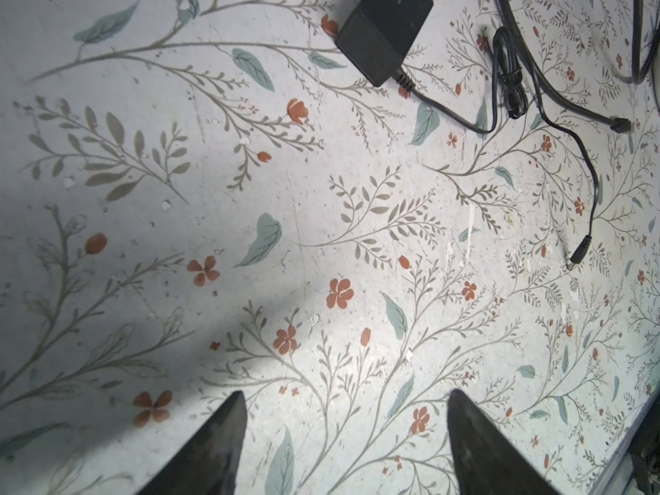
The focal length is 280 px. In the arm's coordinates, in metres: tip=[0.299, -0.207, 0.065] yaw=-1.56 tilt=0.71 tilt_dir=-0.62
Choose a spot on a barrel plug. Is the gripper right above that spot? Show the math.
Barrel plug: pixel (578, 257)
Where the gripper would land: (296, 364)
Gap right in the image ≈ 0.272 m
Gap up in the image ≈ 0.056 m
Image right, in the arm's axes = (cos(yaw), sin(yaw)) = (cos(-1.56), sin(-1.56)) = (0.011, -1.000)
Image up, in the arm's axes = (-sin(yaw), cos(yaw)) = (1.000, 0.011)
Move = gap right * image right + gap up * image up = 0.272 * (0.011, -1.000) + 0.056 * (1.000, 0.011) = (0.059, -0.271) m
New position = tip + move = (0.299, -0.207) + (0.059, -0.271) = (0.358, -0.478) m
Distance to move = sqrt(0.059^2 + (-0.271)^2) = 0.277 m
Lined up (within 0.02 m)? 0.277 >= 0.02, so no
